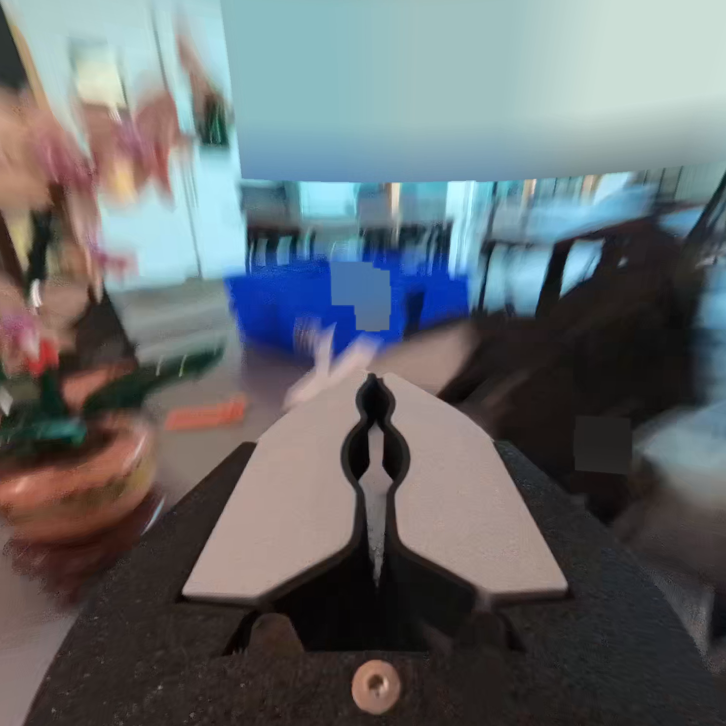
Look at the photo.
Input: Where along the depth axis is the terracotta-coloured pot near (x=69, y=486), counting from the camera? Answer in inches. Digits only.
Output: 7.9
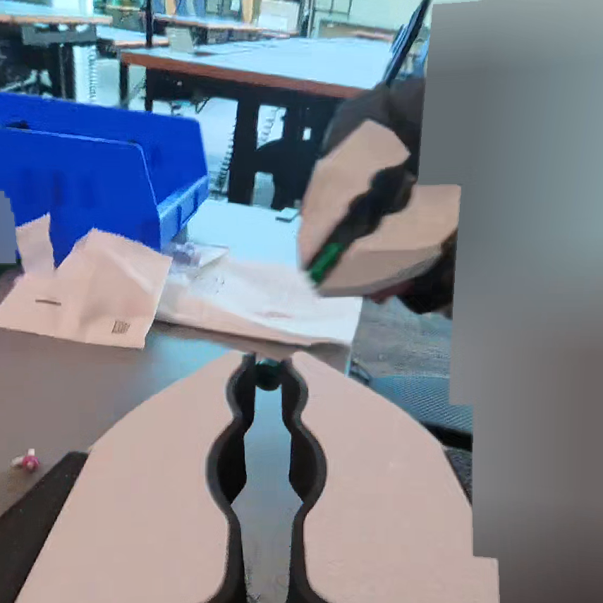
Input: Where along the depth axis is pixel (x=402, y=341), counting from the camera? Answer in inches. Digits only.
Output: 81.8
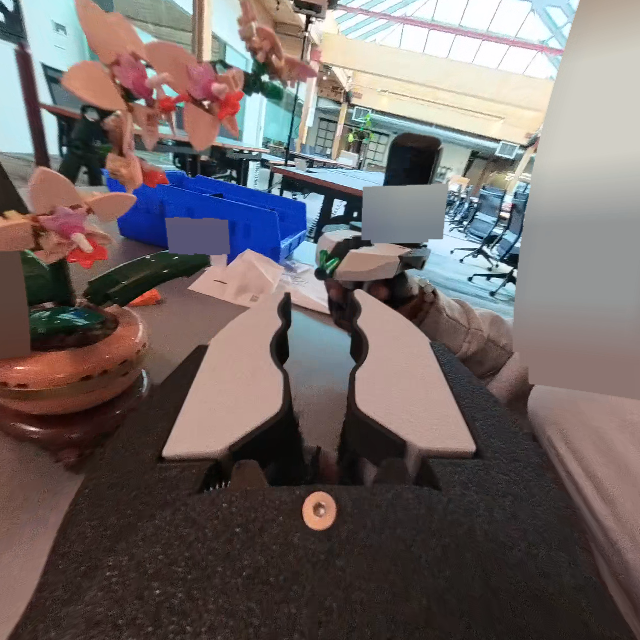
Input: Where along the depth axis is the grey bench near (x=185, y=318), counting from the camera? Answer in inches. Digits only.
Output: 12.9
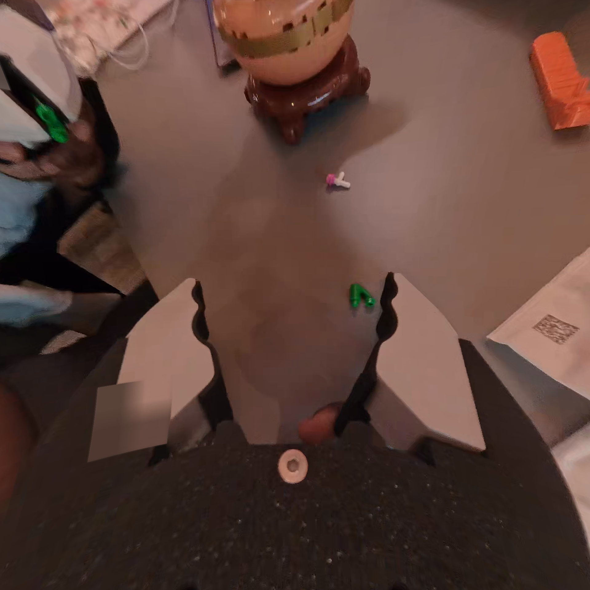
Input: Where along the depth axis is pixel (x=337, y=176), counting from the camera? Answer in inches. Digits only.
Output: 6.6
